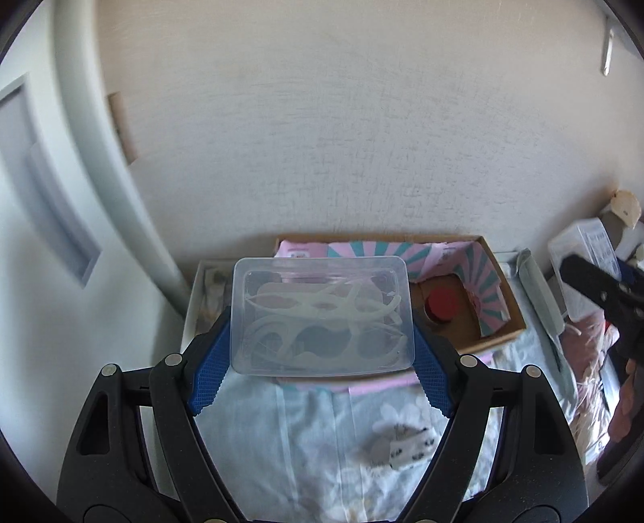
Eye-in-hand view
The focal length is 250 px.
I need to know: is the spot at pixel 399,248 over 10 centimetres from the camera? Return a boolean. true
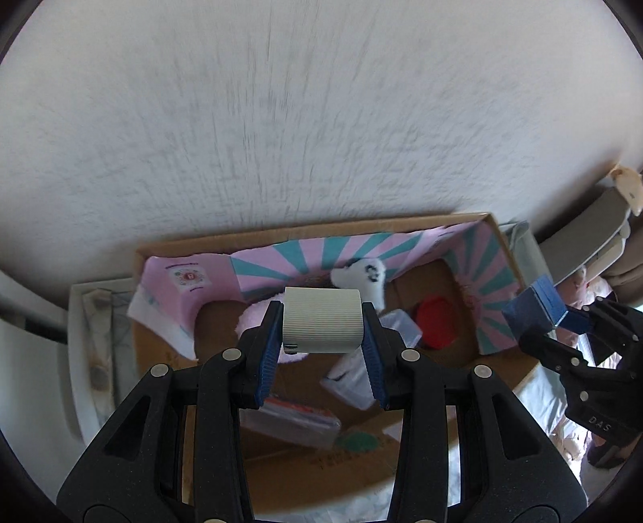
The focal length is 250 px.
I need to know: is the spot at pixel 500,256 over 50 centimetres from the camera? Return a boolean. false
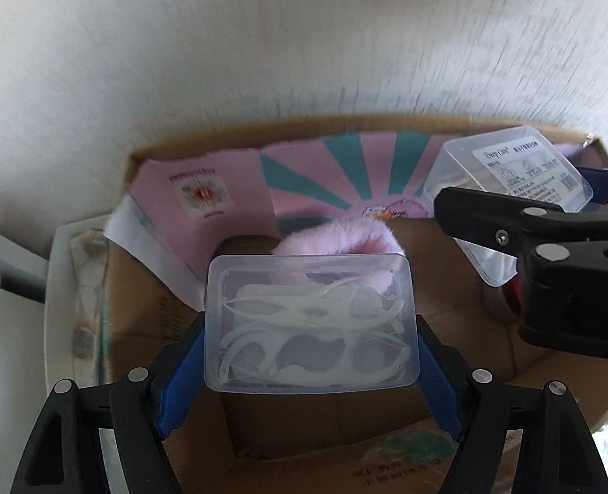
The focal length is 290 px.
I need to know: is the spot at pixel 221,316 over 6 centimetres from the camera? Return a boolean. true
